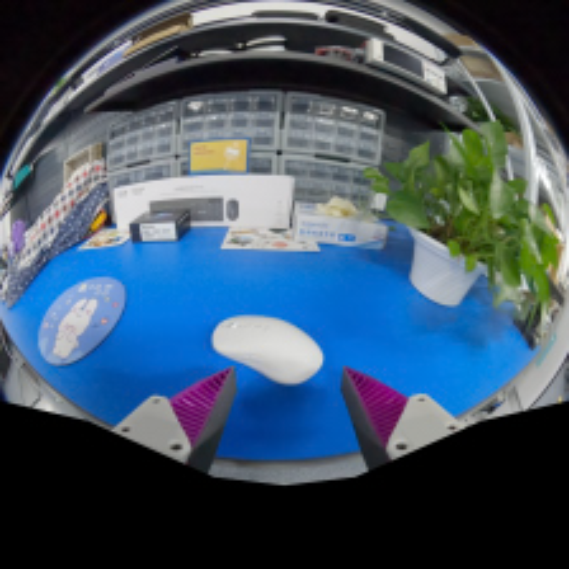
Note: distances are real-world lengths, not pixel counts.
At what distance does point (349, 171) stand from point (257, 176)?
25.5 centimetres

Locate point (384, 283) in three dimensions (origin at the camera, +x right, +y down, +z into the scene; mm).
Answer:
(182, -1, 378)

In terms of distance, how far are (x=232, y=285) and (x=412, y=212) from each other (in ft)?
1.000

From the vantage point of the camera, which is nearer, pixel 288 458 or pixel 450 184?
pixel 288 458

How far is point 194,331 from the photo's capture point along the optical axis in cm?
25.0

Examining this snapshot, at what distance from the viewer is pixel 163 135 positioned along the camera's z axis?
17.62 inches

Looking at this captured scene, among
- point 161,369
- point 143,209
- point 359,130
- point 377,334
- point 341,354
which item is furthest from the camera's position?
point 143,209

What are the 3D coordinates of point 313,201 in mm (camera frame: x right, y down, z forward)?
(80, -229, 591)

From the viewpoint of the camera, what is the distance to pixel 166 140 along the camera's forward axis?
1.501 feet

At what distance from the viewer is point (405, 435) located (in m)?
0.064

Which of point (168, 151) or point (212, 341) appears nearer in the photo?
point (212, 341)

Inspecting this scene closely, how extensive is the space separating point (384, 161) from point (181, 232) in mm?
692

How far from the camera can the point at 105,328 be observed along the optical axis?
0.723 feet

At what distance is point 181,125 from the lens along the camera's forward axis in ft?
1.434

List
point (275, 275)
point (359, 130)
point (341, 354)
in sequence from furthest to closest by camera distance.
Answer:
point (359, 130) → point (275, 275) → point (341, 354)

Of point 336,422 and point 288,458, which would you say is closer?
point 288,458

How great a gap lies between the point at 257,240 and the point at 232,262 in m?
0.114

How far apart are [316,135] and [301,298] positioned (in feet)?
1.450

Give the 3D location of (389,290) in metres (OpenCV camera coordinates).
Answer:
(0.182, 0.012, 0.357)

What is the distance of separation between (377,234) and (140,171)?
27.13 inches

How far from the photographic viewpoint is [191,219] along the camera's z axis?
0.531 m

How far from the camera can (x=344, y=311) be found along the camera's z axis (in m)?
0.306

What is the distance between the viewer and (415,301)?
338mm
